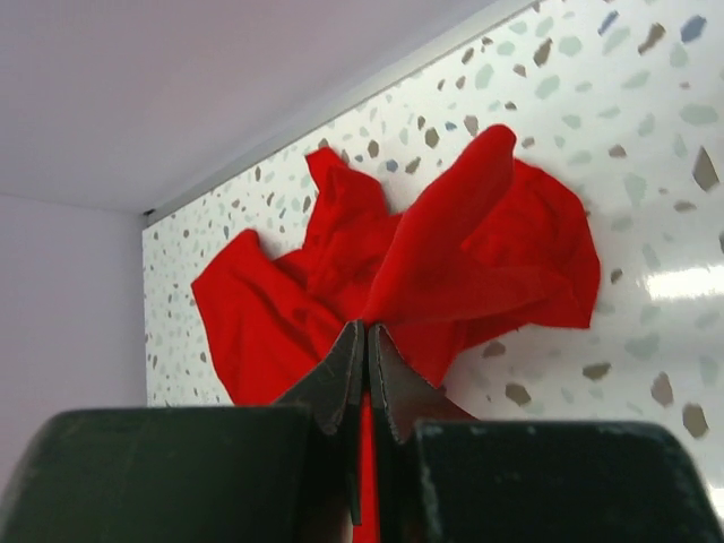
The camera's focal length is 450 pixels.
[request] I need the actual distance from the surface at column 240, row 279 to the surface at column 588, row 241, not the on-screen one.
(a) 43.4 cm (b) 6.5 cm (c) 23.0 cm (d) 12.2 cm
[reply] a
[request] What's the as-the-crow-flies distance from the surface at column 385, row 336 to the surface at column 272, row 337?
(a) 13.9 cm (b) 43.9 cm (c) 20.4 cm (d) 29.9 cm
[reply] b
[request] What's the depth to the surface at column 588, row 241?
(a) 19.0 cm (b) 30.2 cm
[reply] b
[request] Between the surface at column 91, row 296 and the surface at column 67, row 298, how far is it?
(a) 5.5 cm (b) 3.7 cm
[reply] b
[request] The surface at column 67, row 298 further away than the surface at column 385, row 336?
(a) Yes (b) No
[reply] a
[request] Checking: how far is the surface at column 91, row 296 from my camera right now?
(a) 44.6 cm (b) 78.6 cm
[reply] b
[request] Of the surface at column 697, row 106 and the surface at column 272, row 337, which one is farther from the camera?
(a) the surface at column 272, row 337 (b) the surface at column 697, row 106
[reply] a
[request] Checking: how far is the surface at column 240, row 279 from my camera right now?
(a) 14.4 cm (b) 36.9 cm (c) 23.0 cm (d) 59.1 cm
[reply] d
